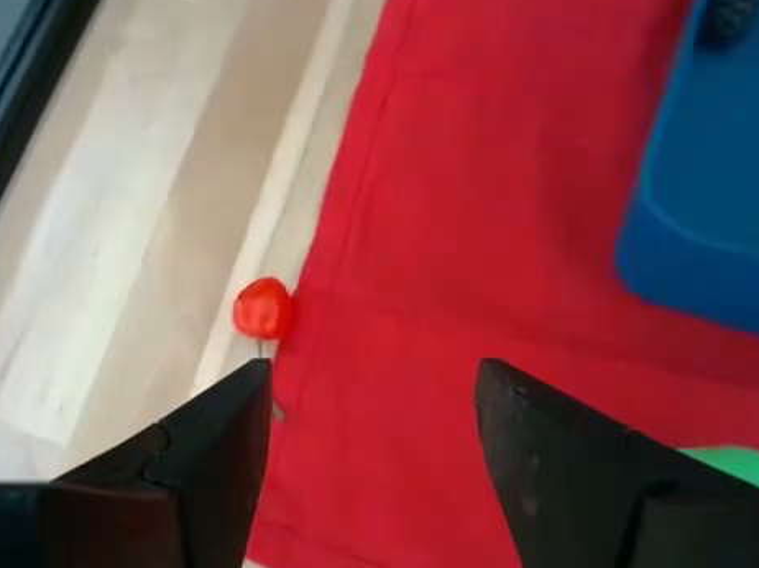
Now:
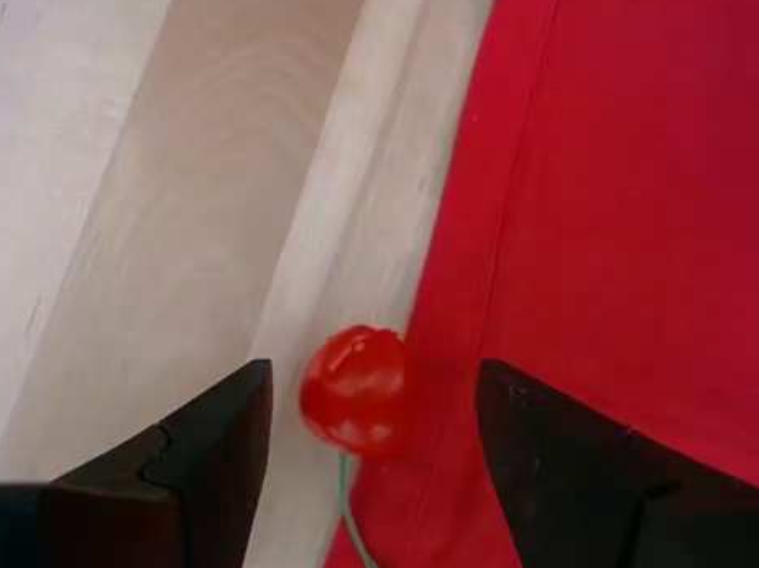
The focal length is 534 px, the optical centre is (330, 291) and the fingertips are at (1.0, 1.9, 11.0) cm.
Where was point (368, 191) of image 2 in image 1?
[286, 211]
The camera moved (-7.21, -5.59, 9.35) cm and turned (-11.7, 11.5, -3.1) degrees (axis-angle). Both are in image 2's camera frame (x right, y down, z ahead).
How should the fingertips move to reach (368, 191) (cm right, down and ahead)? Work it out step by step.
Same point in image 1: (286, 211)
Lens distortion: small
With the camera's turn undone = (286, 211) rotated by (11.7, -11.5, 3.1) degrees = (177, 83)
Disparity in x = 177 - 368 = -191 px
Pixels from centre = 177 - 330 = -153 px
Depth = (focal length * move right - pixels from centre * move ahead) / disparity = (534 * (-7.21) - (-153) * 9.35) / (-191) = (-3850.14 - (-1430.55)) / (-191) = -2419.59 / (-191) = 12.7 cm
Right of the camera = (x - centre x) * depth / focal length = (368 - 330) * 12.7 / 534 = 0.9 cm
Down from the camera = (y - centre y) * depth / focal length = (191 - 291) * 12.7 / 534 = -2.4 cm
Offset = (right, down, depth) - fingertips = (0.9, -2.4, 12.7) - (1.0, 1.9, 11.0) = (-0.1, -4.3, 1.7) cm
Would closing now pinch that exact spot? no
